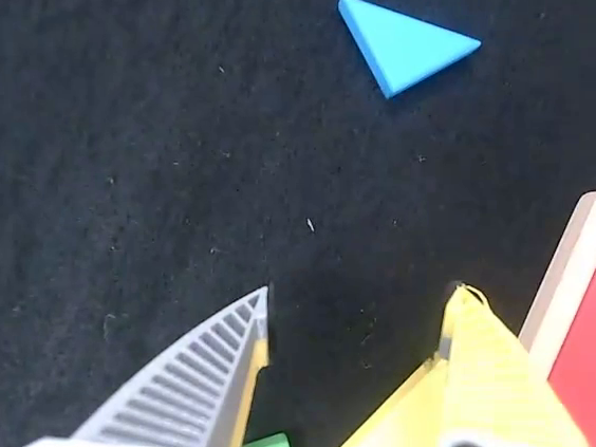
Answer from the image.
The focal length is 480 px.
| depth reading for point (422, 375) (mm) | 153 |
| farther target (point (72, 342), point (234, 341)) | point (72, 342) |
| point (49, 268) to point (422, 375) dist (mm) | 119 |
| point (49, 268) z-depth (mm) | 143 |
